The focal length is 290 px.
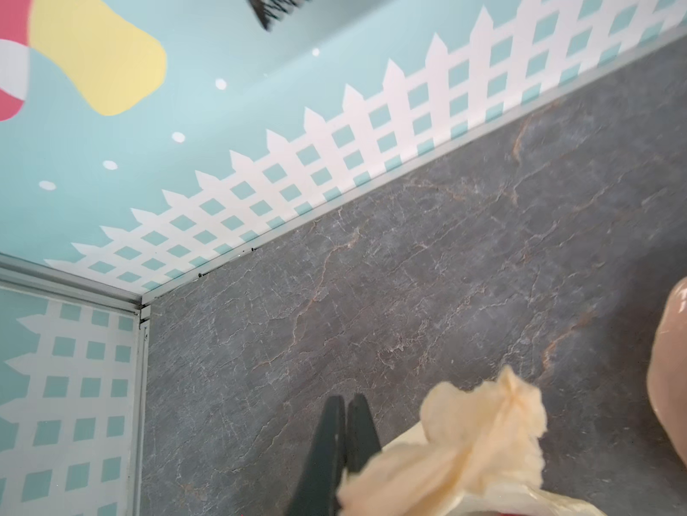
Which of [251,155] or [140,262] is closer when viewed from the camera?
[251,155]

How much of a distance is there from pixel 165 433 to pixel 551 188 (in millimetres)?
660

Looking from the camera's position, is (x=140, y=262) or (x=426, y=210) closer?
(x=426, y=210)

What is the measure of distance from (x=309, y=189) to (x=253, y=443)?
0.368m

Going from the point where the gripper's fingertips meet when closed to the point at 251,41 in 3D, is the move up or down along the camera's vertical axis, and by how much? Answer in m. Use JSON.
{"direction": "up", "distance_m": 0.265}

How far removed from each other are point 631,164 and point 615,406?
277mm

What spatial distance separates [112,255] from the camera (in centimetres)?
49.7

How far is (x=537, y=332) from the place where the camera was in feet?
1.104

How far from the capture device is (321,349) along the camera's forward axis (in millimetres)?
415

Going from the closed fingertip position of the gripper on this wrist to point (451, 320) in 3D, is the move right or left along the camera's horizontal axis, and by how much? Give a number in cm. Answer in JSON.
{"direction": "right", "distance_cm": 13.9}

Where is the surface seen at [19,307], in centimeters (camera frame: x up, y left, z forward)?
(-7.2, 50.6, 44.8)

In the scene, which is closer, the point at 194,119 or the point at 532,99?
the point at 194,119

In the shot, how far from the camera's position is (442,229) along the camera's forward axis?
0.416 metres

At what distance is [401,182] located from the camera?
0.465 metres

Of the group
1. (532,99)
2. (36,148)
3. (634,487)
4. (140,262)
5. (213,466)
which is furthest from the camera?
(140,262)

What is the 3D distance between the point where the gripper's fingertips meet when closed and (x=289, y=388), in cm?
34.7

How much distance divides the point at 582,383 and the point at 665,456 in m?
0.075

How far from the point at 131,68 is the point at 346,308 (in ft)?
1.194

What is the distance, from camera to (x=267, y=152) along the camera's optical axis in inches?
16.28

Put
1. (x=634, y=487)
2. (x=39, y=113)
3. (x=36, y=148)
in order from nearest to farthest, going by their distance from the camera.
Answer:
1. (x=634, y=487)
2. (x=39, y=113)
3. (x=36, y=148)

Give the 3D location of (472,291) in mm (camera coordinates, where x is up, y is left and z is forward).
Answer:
(-40, -167, 375)

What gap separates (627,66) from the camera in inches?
16.08

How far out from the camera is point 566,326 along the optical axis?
0.329m

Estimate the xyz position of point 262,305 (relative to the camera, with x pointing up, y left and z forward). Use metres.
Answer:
(-0.072, 0.133, 0.476)

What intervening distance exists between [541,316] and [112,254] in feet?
2.144

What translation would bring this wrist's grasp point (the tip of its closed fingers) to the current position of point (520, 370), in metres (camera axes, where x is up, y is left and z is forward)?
(-0.071, -0.200, 0.233)

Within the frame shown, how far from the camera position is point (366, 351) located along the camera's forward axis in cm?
39.3
